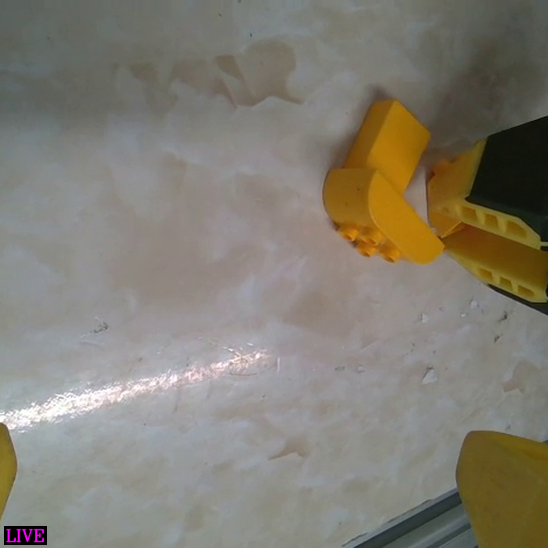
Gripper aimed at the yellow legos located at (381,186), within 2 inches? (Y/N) N
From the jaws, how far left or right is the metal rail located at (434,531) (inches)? right 5.9
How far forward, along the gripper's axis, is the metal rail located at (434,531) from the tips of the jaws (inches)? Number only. 6.2
